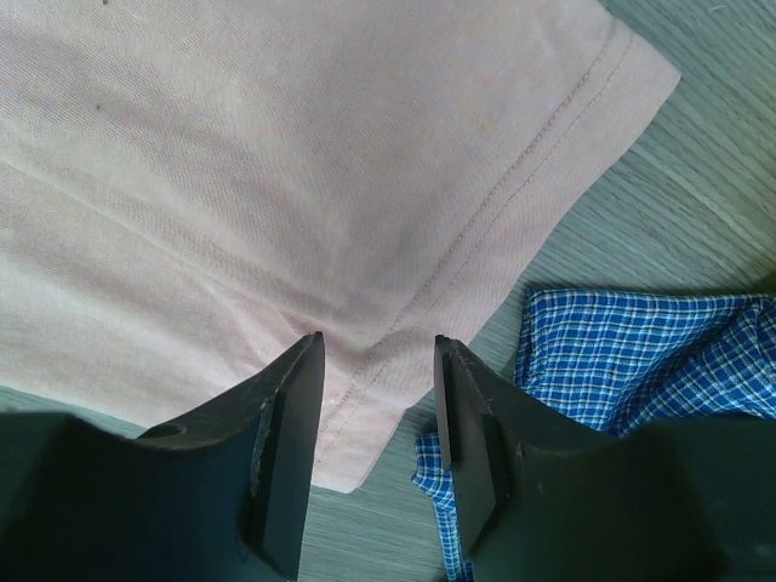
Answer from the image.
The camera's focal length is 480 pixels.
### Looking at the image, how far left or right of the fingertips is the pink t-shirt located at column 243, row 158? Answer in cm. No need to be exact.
4 centimetres to the left

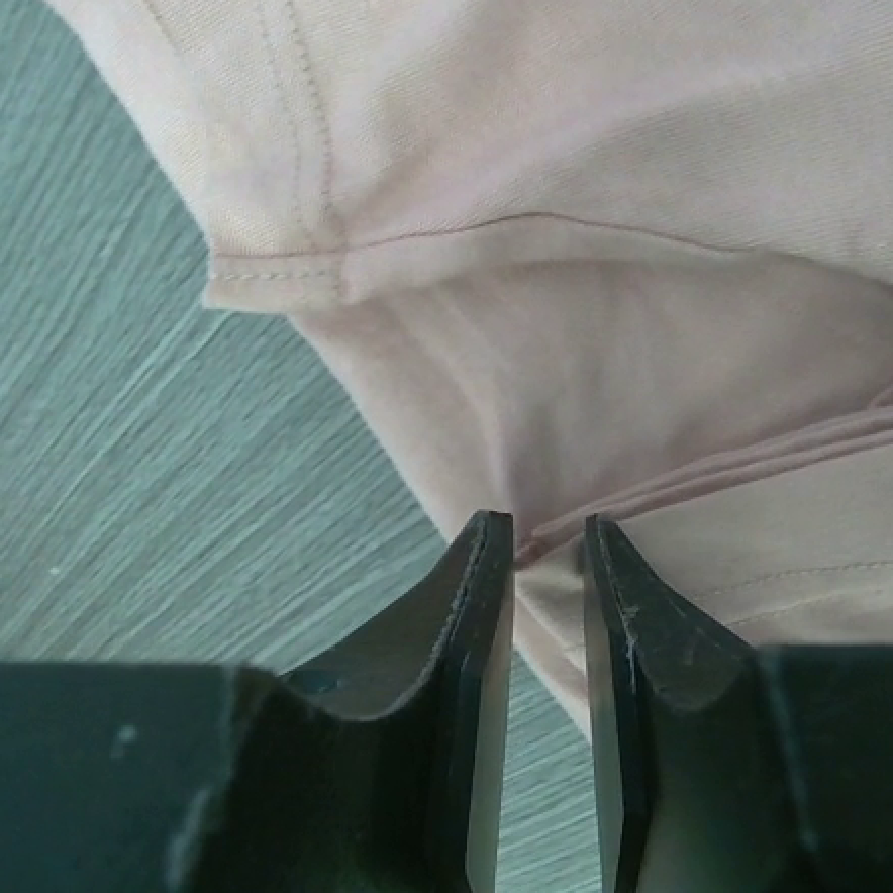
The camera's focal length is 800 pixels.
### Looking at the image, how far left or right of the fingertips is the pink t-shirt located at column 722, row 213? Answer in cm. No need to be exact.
3 centimetres to the right

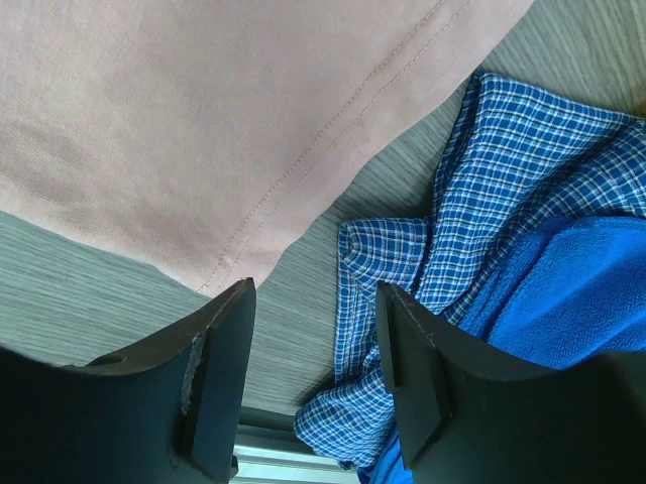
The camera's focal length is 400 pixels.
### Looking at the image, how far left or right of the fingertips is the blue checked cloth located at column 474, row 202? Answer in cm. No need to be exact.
7 centimetres to the right

